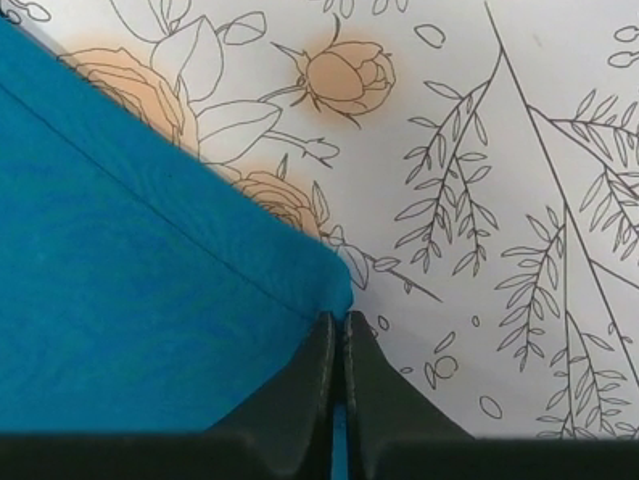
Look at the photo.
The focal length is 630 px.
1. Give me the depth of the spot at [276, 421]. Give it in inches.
About 3.3 inches.
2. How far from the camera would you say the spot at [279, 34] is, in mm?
138 millimetres.
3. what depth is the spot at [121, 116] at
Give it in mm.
Close to 142 millimetres.
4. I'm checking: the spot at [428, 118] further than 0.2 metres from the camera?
no
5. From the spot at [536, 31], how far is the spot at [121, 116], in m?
0.093 metres or so.
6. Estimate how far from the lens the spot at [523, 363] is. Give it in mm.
The camera is 156 millimetres from the spot at [523, 363].
